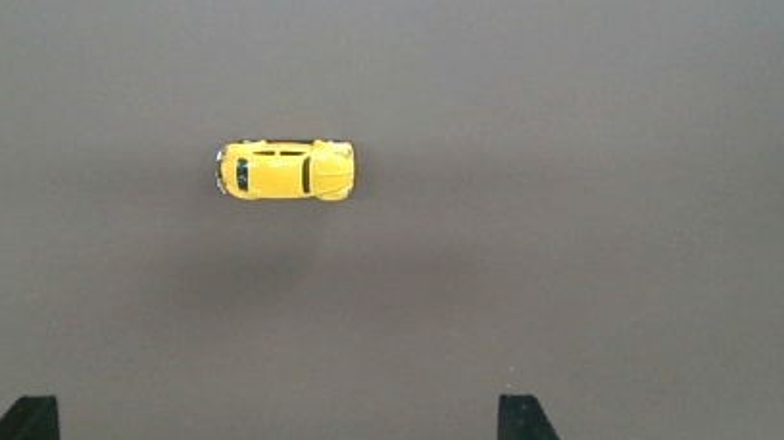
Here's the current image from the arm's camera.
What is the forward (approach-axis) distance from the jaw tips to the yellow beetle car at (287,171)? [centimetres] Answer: 41.2
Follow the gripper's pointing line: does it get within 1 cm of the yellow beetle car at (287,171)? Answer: no
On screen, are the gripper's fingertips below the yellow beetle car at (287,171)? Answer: yes
